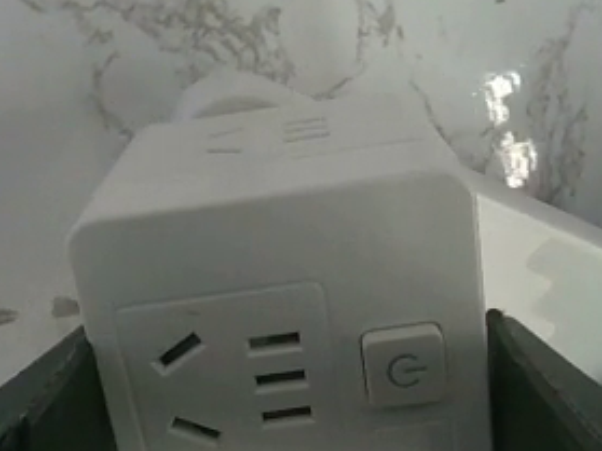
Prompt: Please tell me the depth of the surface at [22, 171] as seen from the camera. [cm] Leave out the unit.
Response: 21.1

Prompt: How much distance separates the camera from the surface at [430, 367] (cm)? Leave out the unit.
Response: 12.7

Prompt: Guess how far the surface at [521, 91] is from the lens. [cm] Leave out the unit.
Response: 26.3

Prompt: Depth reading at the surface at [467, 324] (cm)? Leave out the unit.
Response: 12.6

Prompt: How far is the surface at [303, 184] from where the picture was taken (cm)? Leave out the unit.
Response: 12.0

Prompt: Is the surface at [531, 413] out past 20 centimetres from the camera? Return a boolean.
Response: False

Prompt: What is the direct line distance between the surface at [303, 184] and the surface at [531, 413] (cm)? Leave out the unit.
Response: 4.5

